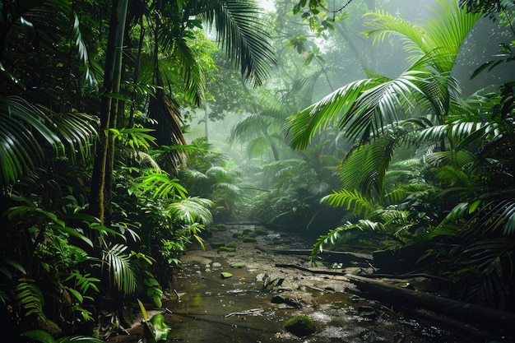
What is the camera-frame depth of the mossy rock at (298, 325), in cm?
287.1
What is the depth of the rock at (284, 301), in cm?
364.1
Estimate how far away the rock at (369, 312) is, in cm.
325.6
